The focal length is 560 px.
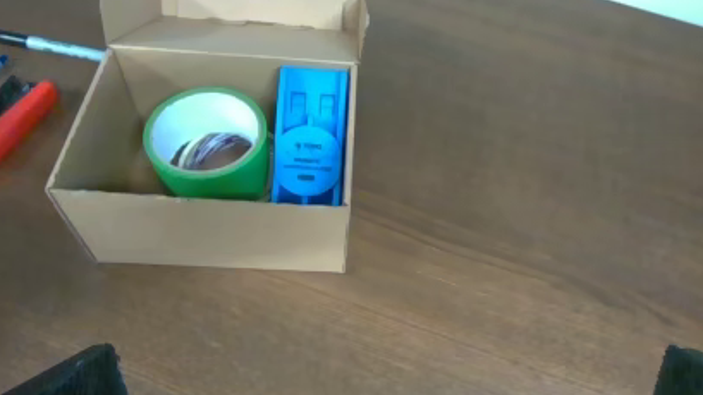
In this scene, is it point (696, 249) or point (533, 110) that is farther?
point (533, 110)

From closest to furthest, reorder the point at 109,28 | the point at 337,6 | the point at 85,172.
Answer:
the point at 85,172 < the point at 109,28 < the point at 337,6

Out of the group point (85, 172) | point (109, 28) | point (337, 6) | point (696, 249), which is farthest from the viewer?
point (337, 6)

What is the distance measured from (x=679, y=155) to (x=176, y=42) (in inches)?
19.17

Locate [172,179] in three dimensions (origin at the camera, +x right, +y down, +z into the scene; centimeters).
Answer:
(-12.9, -1.4, 41.8)

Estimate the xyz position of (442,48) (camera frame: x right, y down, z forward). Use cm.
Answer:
(10.1, -16.4, 60.2)

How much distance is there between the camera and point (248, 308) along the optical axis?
0.43 m

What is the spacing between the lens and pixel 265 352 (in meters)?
0.41

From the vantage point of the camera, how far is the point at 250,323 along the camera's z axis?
16.78 inches

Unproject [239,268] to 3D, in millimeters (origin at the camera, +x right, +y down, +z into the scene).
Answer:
(-86, 56, 451)

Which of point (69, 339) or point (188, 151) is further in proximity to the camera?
point (188, 151)

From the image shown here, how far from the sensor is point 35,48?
0.57 m

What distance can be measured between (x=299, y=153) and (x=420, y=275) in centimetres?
13.8

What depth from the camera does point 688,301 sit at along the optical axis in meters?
0.45

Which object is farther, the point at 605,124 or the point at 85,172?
the point at 605,124

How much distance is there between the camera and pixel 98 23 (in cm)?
59.4

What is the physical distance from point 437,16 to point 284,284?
367mm

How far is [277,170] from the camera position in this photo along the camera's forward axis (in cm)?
42.5

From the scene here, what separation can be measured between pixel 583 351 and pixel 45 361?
39.0cm

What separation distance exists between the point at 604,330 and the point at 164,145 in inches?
14.82

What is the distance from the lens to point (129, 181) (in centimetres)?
48.2

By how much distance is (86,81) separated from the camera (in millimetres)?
549

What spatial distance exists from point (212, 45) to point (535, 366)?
355 mm
